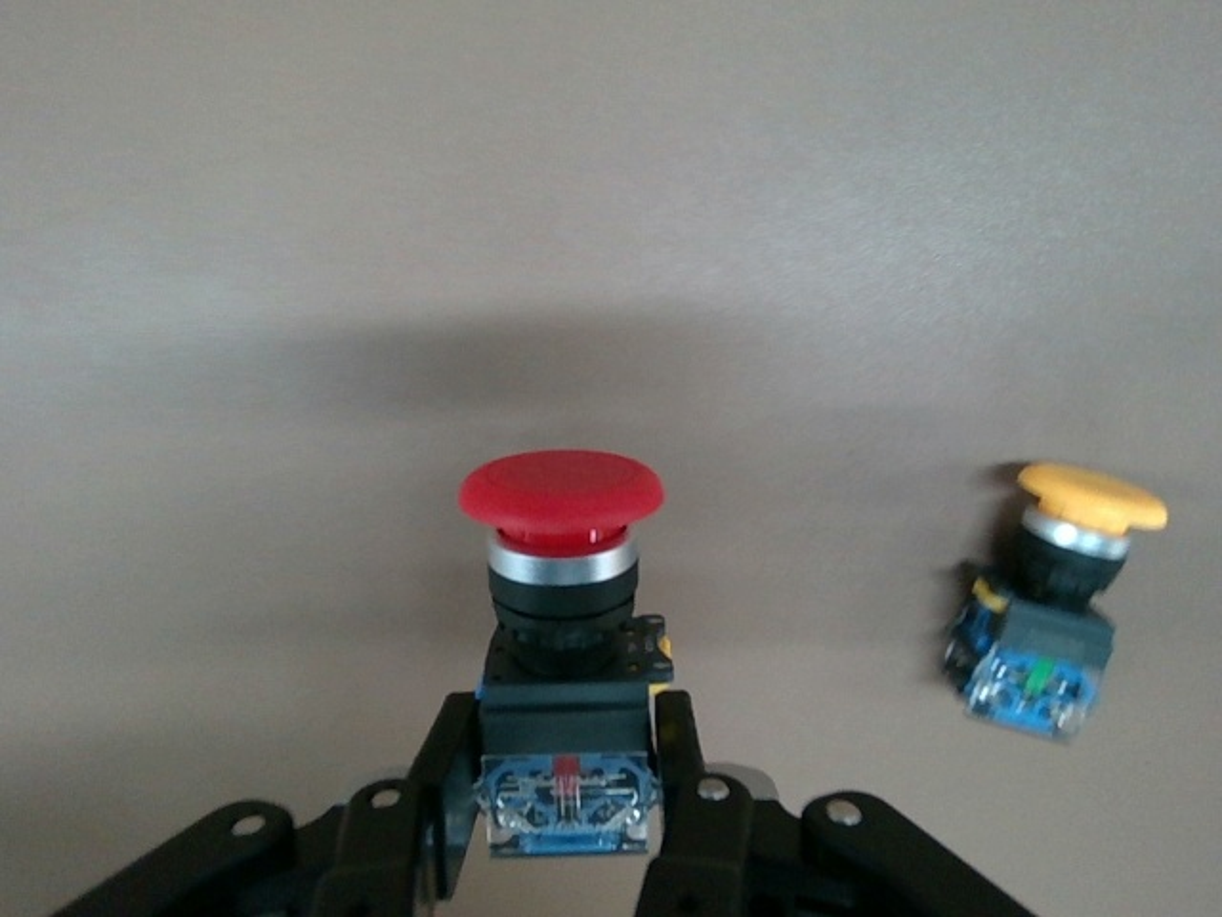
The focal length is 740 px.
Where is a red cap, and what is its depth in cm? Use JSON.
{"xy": [558, 501], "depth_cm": 13.2}
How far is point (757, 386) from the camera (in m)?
0.23
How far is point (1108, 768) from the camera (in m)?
0.25
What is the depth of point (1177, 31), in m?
0.20
